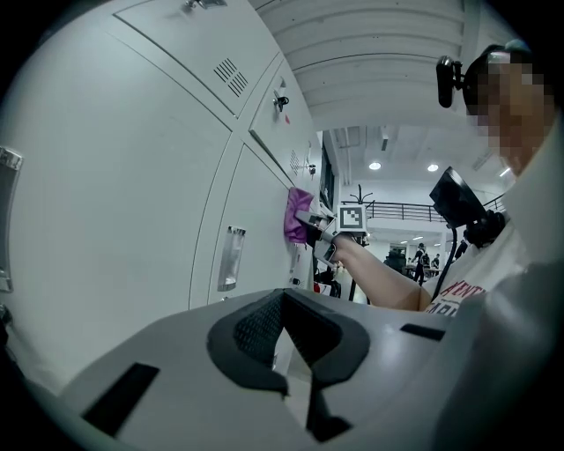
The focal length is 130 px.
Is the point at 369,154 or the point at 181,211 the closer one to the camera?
the point at 181,211

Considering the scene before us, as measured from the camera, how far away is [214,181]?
6.70 inches

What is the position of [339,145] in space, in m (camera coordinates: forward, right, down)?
(4.193, 2.097, -2.919)

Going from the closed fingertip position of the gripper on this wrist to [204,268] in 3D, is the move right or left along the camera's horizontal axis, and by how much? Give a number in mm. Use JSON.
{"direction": "left", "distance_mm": 116}

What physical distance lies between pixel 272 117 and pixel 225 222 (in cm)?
27.5

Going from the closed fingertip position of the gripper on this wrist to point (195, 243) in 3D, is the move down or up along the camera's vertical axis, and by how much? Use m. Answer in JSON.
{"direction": "up", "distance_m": 0.031}

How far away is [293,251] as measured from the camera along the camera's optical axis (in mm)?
458

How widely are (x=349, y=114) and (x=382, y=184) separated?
6.045m

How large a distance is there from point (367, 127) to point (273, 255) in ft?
17.499

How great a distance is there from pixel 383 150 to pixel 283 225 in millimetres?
5450

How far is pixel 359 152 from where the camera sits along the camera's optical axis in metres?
4.494

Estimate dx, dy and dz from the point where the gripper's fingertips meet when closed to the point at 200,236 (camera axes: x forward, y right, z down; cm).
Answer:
(4.9, -11.5, -3.9)

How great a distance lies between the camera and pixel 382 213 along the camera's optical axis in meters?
5.359

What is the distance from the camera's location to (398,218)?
4.939 meters

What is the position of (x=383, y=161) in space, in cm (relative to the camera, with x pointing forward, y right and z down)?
(451.9, 431.7, -273.4)

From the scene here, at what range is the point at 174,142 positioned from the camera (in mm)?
112

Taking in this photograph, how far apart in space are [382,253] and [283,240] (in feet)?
25.526

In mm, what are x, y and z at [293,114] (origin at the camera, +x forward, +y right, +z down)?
(376, 41, -379)

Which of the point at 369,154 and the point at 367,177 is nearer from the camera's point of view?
the point at 369,154

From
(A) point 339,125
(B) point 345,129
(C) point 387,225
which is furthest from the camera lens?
(C) point 387,225

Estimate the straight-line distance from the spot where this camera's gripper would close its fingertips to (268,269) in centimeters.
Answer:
22.2

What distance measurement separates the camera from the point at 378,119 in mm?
1033

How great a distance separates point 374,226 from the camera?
5421mm

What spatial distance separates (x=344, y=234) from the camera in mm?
305

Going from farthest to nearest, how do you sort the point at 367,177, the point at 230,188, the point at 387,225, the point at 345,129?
the point at 367,177 → the point at 387,225 → the point at 345,129 → the point at 230,188

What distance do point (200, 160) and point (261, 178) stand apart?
0.136 meters
